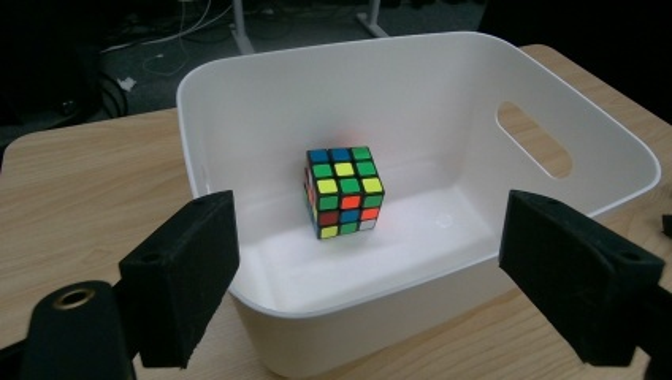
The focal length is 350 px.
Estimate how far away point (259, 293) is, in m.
0.275
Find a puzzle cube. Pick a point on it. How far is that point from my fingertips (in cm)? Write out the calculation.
Where the fingertips would meet: at (365, 213), depth ≈ 11.4 cm
Puzzle cube: at (341, 182), depth ≈ 27.9 cm
Forward = object depth - fingertip depth = 27.9 - 11.4 = 16.5 cm
Right of the fingertips ≈ -0.5 cm
Down from the fingertips ≈ -1.4 cm
Total distance = √(forward² + right² + down²) = √(16.5² + (-0.5)² + (-1.4)²) = 16.6 cm
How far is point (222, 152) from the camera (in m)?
0.259
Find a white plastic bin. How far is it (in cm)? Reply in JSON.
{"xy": [401, 95], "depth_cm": 30.5}
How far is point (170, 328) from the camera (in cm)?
6.6
